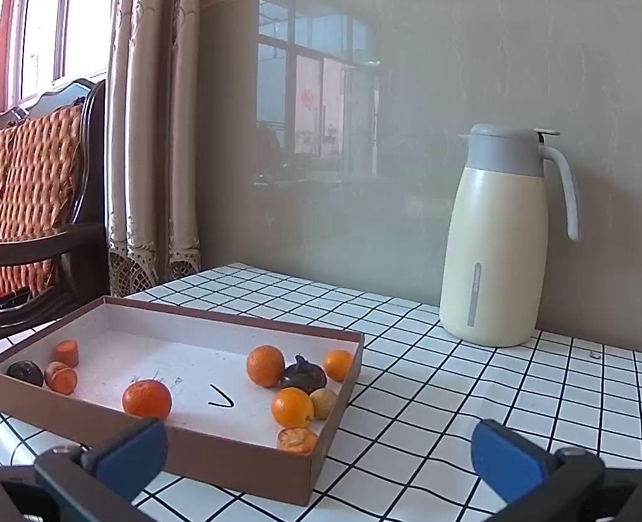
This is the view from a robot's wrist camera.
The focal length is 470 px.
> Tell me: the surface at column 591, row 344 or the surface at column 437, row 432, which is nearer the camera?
The surface at column 437, row 432 is in front.
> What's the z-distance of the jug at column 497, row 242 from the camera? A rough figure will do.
Its depth is about 54 centimetres.
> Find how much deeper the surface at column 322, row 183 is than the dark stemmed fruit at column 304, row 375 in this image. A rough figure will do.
38 centimetres behind.
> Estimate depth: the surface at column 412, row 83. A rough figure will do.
Close to 70 centimetres.
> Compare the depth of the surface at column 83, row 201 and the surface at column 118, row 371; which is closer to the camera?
That's the surface at column 118, row 371.
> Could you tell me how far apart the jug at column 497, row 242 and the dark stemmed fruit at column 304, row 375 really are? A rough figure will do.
Roughly 28 centimetres in a straight line.
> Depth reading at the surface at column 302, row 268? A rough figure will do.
Maybe 86 centimetres.
